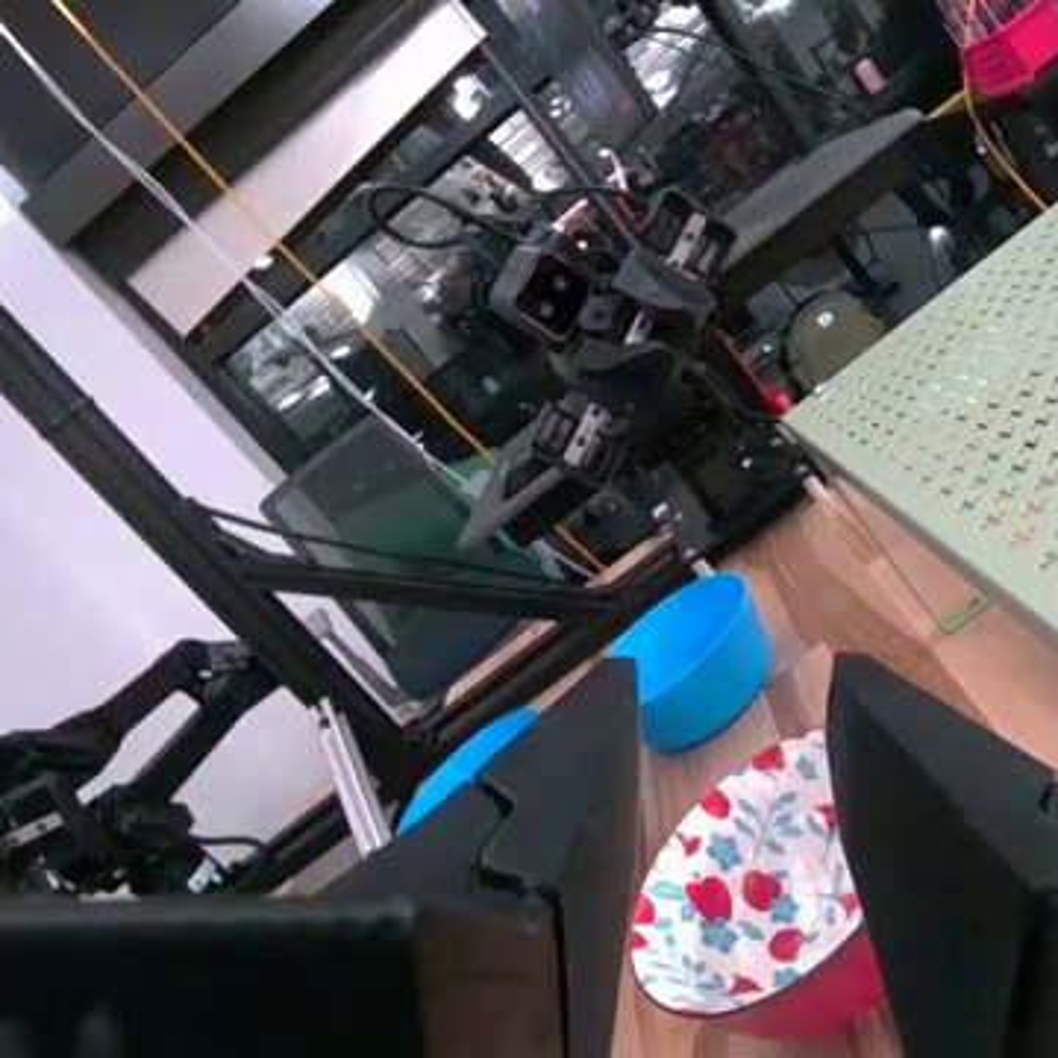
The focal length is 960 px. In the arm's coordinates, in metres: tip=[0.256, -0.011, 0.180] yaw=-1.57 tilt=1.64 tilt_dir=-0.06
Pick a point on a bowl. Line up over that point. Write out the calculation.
Bowl: pixel (747, 938)
Where the gripper would land: (1034, 1043)
Gap right in the image: about -0.101 m
Gap up in the image: about 0.206 m
Image right, in the arm's axes = (cos(yaw), sin(yaw)) = (cos(-1.57), sin(-1.57)) = (0.001, -1.000)
Image up, in the arm's axes = (-sin(yaw), cos(yaw)) = (1.000, 0.001)
Move = gap right * image right + gap up * image up = -0.101 * (0.001, -1.000) + 0.206 * (1.000, 0.001) = (0.206, 0.101) m
Target = tip + move = (0.256, -0.011) + (0.206, 0.101) = (0.462, 0.090) m
Distance to move = sqrt(0.206^2 + 0.101^2) = 0.229 m
Already lined up (within 0.02 m)? 0.229 >= 0.02, so no
